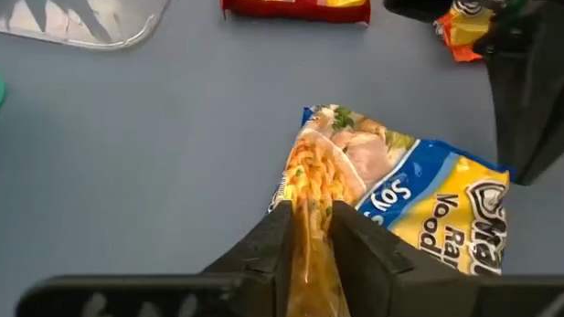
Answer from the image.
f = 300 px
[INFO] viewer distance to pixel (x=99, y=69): 6.7 inches.
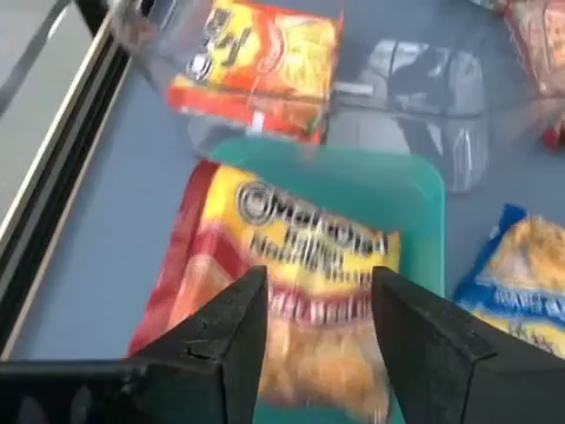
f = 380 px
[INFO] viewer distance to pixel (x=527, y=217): 8.8 inches.
